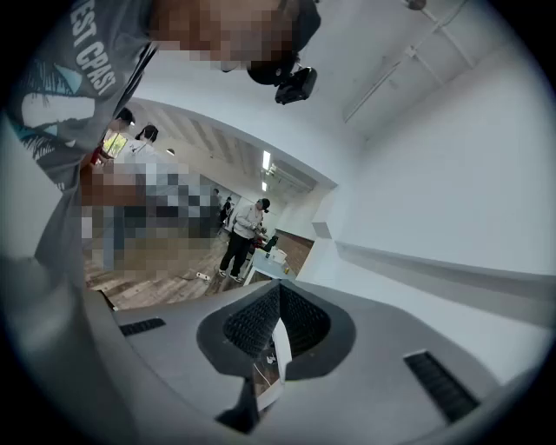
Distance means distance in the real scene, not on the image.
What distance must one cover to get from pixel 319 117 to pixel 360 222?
4.672ft

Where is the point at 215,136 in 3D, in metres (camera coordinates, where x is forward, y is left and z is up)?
(3.946, 2.377, 3.022)

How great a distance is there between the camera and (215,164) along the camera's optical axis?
17.708 ft

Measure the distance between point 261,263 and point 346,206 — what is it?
4.549 ft

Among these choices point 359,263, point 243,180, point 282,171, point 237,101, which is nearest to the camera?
point 359,263

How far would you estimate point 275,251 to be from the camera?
7.699 feet

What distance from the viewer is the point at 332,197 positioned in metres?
1.47

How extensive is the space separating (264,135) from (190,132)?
517.1 cm

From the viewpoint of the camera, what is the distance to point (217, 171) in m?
5.45

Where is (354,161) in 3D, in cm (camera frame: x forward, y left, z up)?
(149.3, -94.7, 76.7)

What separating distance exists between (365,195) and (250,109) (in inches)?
64.90

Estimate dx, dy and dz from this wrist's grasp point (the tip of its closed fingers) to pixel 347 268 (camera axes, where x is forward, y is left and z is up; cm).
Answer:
(103.9, -63.3, -40.3)

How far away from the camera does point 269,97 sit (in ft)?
4.40

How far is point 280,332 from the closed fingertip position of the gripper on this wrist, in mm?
771

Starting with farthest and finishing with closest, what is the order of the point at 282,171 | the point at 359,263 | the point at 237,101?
the point at 282,171 → the point at 237,101 → the point at 359,263

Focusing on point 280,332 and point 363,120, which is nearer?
point 280,332

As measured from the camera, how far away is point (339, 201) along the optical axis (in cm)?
136.6

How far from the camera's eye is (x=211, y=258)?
8.817 feet

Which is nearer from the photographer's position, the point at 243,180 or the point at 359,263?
the point at 359,263

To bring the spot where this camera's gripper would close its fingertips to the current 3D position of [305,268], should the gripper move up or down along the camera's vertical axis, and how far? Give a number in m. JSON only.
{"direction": "down", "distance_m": 0.547}

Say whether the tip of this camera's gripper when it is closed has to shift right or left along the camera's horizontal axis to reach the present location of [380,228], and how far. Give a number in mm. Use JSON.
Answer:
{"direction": "right", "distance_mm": 721}

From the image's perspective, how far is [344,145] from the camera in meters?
1.48

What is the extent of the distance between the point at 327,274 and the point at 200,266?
2.15 meters

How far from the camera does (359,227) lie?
105.1cm

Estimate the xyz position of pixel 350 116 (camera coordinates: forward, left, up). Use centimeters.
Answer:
(132.9, -89.6, 135.9)

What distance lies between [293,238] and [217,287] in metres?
1.99

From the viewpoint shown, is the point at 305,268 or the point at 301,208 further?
the point at 301,208
